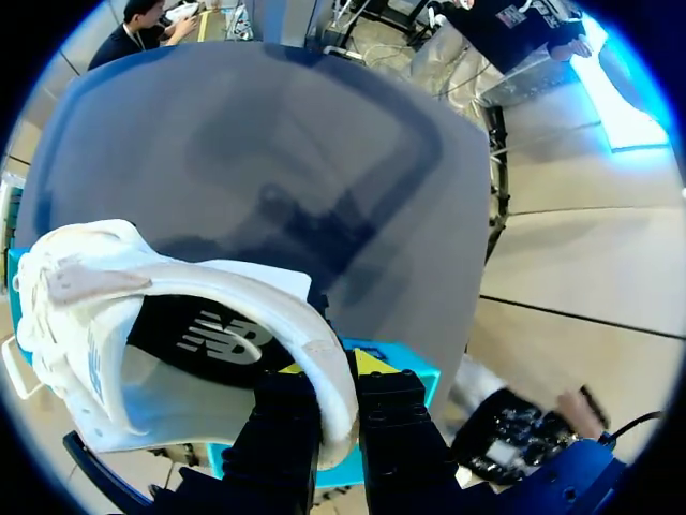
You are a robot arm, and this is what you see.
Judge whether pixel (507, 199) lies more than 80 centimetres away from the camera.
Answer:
Yep.
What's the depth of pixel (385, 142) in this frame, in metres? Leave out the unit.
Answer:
0.434
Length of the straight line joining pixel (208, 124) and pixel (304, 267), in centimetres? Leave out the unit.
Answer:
34.9
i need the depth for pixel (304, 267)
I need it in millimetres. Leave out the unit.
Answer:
399
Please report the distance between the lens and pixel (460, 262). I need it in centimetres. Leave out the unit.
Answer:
50.5
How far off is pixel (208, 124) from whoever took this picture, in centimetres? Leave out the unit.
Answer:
32.9
